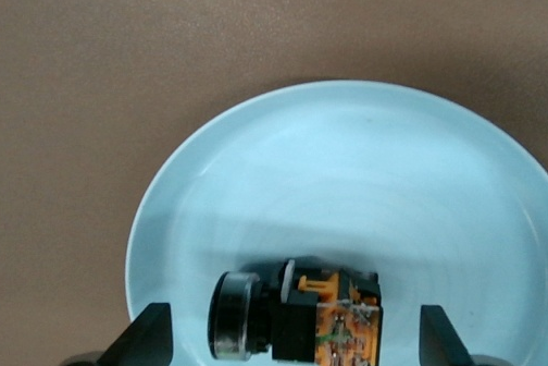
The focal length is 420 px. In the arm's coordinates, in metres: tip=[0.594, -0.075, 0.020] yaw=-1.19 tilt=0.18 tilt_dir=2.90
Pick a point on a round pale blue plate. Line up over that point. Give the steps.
Round pale blue plate: at (385, 179)
Going straight down, the gripper lands at: (295, 327)
Gap right in the image ≈ 0.035 m
Gap up in the image ≈ 0.055 m
Image right, in the arm's axes = (cos(yaw), sin(yaw)) = (cos(-1.19), sin(-1.19)) = (0.372, -0.928)
Image up, in the arm's axes = (-sin(yaw), cos(yaw)) = (0.928, 0.372)
Move = gap right × image right + gap up × image up = 0.035 × (0.372, -0.928) + 0.055 × (0.928, 0.372) = (0.064, -0.012) m
Target = tip + move = (0.594, -0.075) + (0.064, -0.012) = (0.658, -0.087) m
Distance to move = √(0.064² + (-0.012)²) = 0.065 m
Lined up already (within 0.02 m)? 0.065 ≥ 0.02, so no
